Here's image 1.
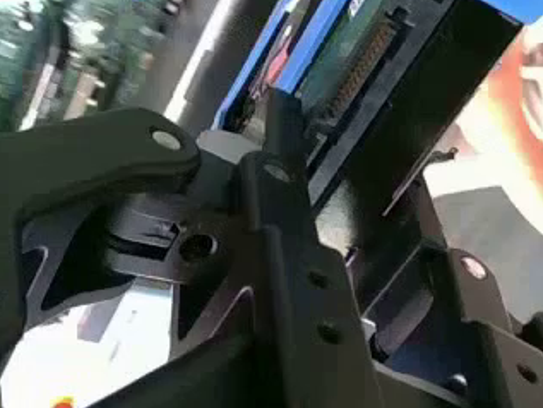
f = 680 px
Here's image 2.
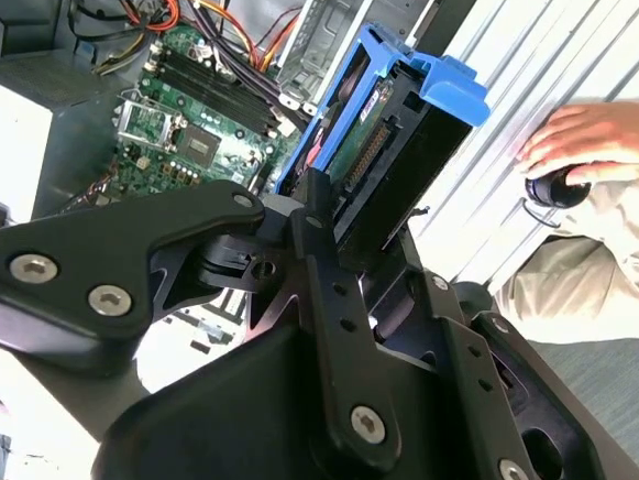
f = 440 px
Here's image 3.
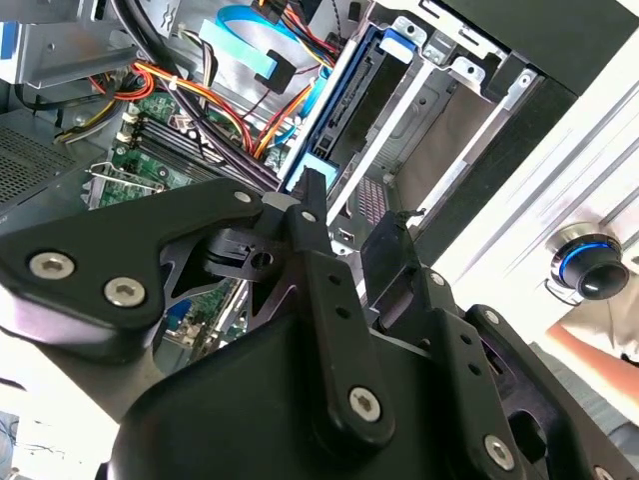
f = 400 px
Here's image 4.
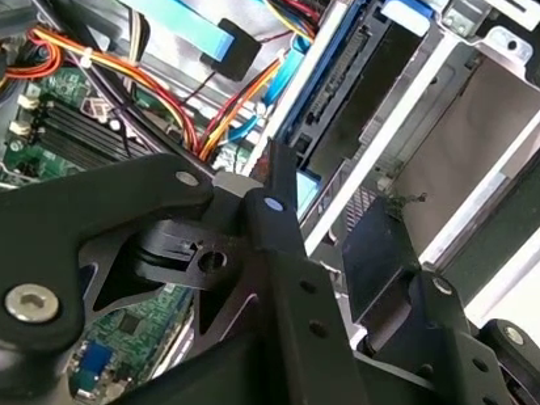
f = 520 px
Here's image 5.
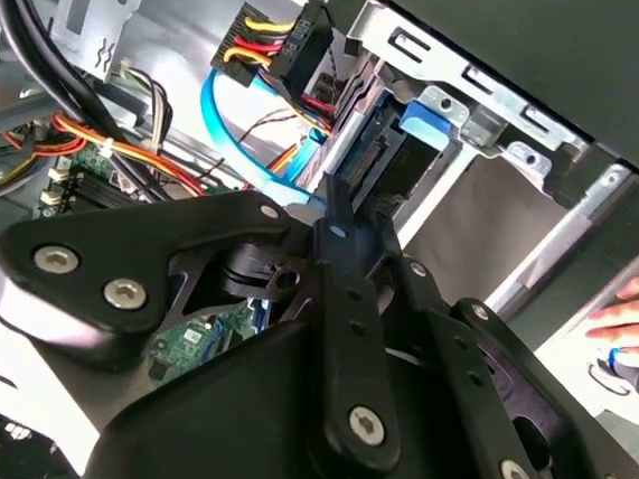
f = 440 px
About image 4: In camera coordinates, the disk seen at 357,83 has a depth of 195 millimeters.
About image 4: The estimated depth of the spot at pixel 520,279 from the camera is 396 millimeters.
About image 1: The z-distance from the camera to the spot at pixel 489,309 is 111 millimeters.
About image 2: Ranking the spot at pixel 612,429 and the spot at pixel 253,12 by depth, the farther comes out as the spot at pixel 612,429.
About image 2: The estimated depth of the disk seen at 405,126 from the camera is 123 millimeters.
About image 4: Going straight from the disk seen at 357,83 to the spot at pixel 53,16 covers 147 millimeters.
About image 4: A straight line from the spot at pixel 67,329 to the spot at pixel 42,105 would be 316 millimeters long.
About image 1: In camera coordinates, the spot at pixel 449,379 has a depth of 103 millimeters.
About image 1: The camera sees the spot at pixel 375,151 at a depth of 135 millimeters.
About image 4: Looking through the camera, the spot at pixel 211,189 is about 114 millimeters away.
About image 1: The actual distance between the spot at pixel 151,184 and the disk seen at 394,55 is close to 56 millimeters.
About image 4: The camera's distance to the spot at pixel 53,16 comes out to 245 millimeters.
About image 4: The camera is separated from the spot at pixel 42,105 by 347 millimeters.
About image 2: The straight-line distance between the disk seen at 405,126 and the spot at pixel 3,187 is 434 millimeters.
